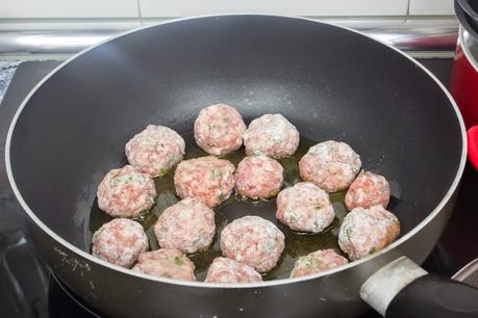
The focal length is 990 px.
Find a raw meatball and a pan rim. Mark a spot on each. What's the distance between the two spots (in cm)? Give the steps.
Raw meatball: pixel (253, 242), depth ≈ 67.2 cm
Pan rim: pixel (233, 285), depth ≈ 55.1 cm
Difference in the image plane ≈ 1.9 cm
Depth difference = 67.2 - 55.1 = 12.1 cm
Straight-line distance = √(difference in the image plane² + depth difference²) = √(1.9² + 12.1²) = 12.2 cm
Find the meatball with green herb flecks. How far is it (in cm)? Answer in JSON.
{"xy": [166, 264], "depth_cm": 64.8}
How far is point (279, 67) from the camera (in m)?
0.79
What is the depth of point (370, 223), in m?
0.67
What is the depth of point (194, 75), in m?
0.80
